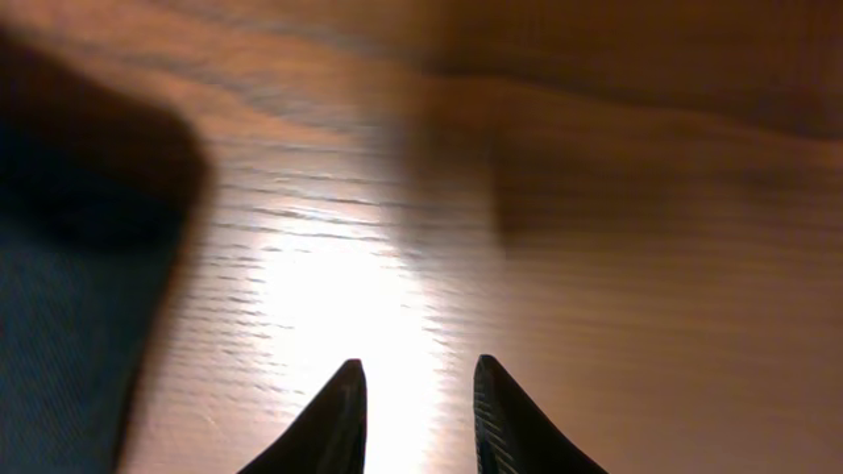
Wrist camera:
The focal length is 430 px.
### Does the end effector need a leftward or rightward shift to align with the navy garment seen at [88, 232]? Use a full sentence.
Measured against the claw, the navy garment seen at [88, 232] lies left.

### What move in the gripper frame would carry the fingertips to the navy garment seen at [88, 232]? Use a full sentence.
In the end effector's own frame, reaching the navy garment seen at [88, 232] takes a move of 0.095 m left, 0.021 m up and 0.038 m forward.

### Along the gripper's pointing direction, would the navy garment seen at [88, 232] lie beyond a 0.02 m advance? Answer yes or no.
yes

